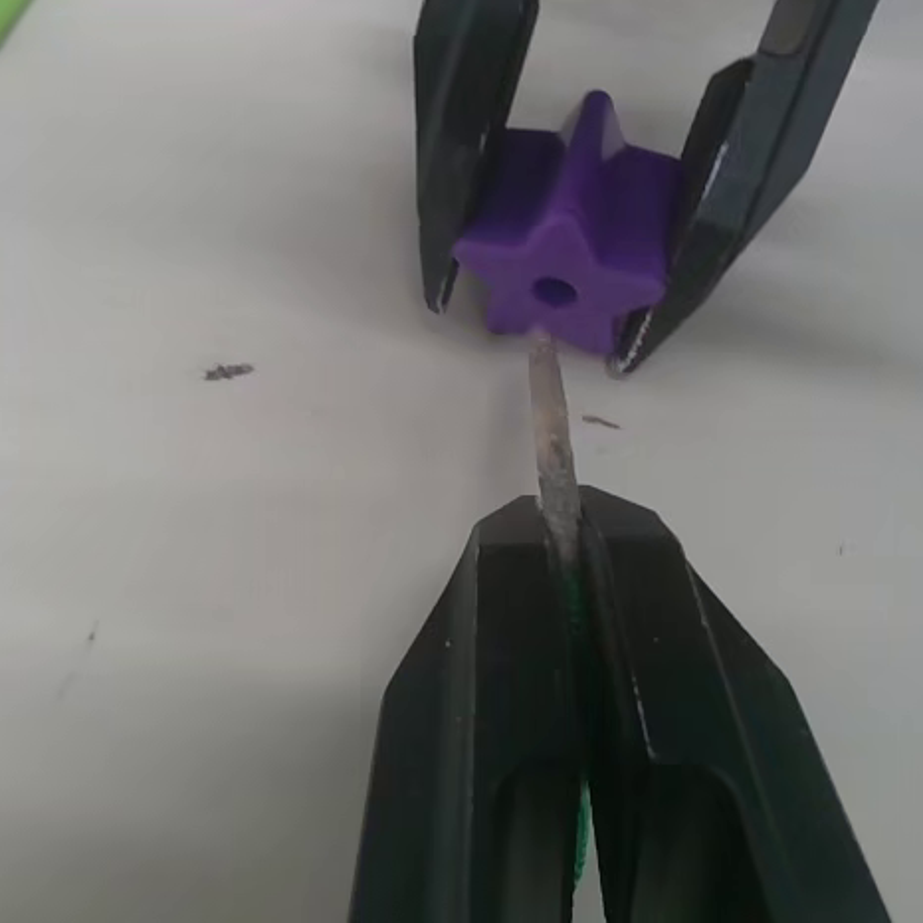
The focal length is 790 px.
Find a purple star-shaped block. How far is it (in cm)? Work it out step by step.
Position in the image: (565, 272)
Edge pixels: (530, 330), (621, 136)
Span in pixels = √((621 − 530)² + (330 − 136)²) = 214 px
Actual span ≈ 3.4 cm
Distance = focal length × actual span / span in pixels = 790 × 3.4 / 214 = 12.6 cm
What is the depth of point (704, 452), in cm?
12.6
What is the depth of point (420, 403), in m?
0.124
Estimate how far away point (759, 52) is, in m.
0.107
